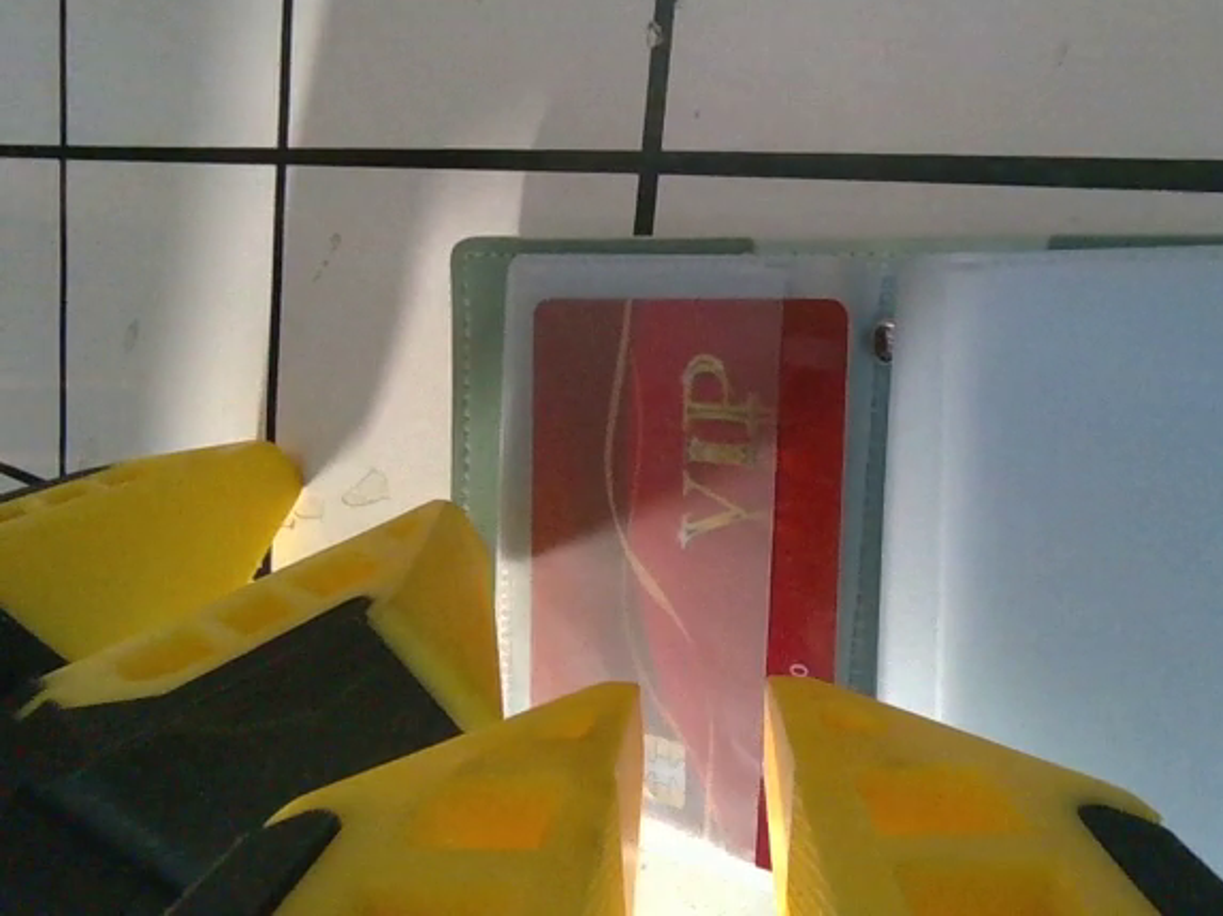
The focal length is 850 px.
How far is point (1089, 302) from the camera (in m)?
0.110
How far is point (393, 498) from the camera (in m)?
0.180
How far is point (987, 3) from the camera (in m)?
0.114
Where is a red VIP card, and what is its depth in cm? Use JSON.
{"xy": [686, 415], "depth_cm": 12.8}
